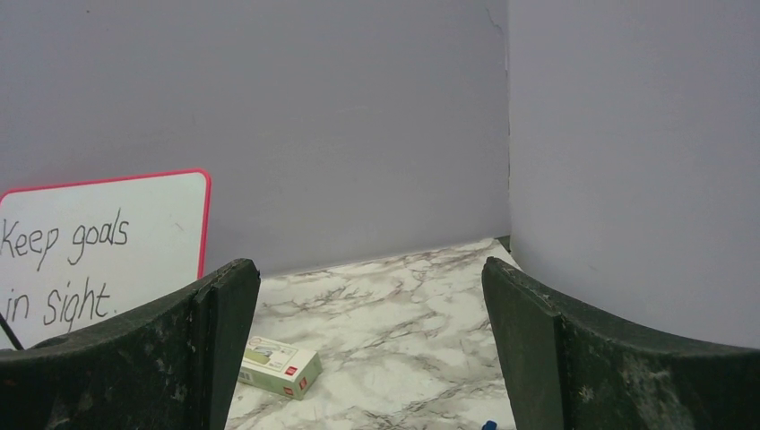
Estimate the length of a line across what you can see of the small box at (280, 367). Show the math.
Actual span ≈ 6.1 cm
Endpoints: (274, 392), (287, 345)
Span in pixels = sqrt((287 - 274)^2 + (392 - 345)^2) = 49 px
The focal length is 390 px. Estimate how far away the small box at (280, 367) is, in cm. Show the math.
Depth = focal length * actual span / span in pixels = 390 * 6.1 / 49 = 48.6 cm
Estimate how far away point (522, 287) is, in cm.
10.8
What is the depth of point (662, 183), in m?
0.388
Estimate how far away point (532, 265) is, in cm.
71.6
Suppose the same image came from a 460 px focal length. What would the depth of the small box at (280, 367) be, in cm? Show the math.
Depth = focal length * actual span / span in pixels = 460 * 6.1 / 49 = 57.3 cm
